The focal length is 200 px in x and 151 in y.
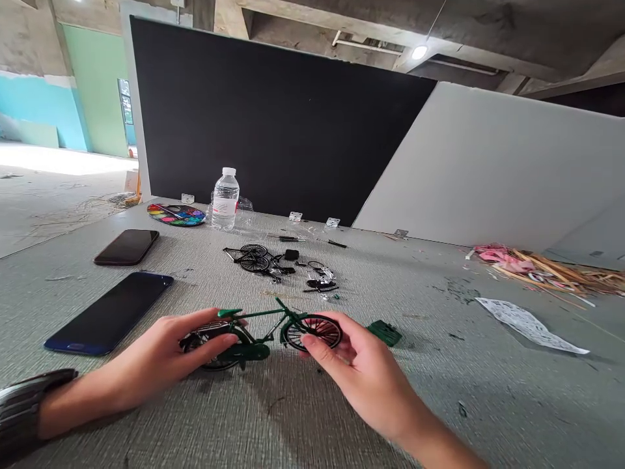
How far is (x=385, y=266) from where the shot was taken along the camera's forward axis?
606 millimetres

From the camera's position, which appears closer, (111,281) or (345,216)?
(111,281)

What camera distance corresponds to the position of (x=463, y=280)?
67.2 cm

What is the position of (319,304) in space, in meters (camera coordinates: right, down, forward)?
(0.009, 0.169, 0.384)

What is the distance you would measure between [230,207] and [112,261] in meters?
0.296

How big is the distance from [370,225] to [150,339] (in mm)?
822

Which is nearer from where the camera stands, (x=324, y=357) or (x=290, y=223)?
(x=324, y=357)

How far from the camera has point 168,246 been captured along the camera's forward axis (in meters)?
0.411

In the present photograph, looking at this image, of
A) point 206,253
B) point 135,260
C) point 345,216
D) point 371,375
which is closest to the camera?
point 371,375

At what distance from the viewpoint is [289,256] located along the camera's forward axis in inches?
19.63

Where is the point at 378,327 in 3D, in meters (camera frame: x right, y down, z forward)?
(0.104, 0.202, 0.361)

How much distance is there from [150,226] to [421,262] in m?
0.800

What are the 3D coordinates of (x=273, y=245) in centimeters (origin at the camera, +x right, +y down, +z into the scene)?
(-10.7, 4.0, 53.4)

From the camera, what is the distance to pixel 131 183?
2030mm

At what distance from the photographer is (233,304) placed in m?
0.321

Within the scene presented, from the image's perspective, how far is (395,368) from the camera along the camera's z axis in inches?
8.65

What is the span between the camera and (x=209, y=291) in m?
0.328

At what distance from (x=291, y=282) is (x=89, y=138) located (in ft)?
20.435

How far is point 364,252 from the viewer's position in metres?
0.657

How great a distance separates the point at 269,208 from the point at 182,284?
0.507 meters

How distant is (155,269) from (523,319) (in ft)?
2.631

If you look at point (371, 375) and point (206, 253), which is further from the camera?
point (206, 253)

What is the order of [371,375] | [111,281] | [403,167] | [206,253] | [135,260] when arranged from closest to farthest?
[371,375]
[111,281]
[135,260]
[206,253]
[403,167]
